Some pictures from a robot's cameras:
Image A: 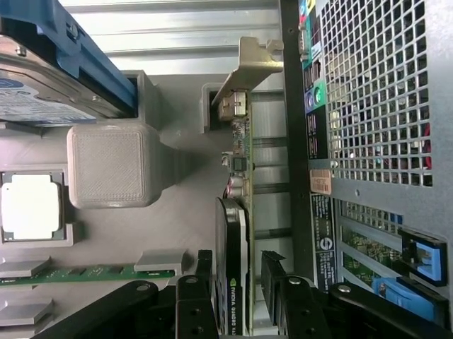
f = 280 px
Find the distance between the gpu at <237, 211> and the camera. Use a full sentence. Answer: In this image, the depth of the gpu at <237, 211> is roughly 6.3 inches.
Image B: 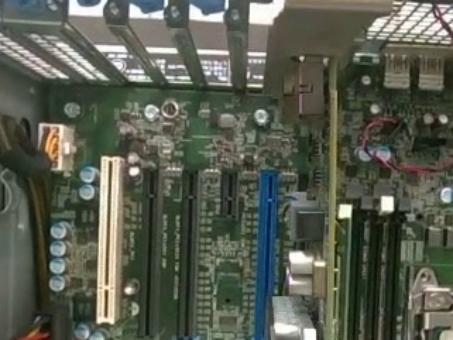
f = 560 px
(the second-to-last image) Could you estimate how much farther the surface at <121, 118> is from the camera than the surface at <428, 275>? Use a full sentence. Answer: Along the optical axis, the surface at <121, 118> is offset behind the surface at <428, 275> by 3.6 inches.
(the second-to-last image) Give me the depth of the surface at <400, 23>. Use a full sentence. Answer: The z-distance from the camera to the surface at <400, 23> is 4.3 inches.
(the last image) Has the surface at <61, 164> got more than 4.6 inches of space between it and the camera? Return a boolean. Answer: true
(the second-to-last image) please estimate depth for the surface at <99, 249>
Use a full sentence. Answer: The surface at <99, 249> appears at a camera distance of 9.1 inches.
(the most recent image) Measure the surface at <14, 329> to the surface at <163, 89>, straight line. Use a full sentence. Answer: The real-world distance between the surface at <14, 329> and the surface at <163, 89> is approximately 5.6 inches.
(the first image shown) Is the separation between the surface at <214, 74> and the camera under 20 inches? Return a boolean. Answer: true
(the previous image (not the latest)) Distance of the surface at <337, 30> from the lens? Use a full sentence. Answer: The range from the camera to the surface at <337, 30> is 6.4 inches.
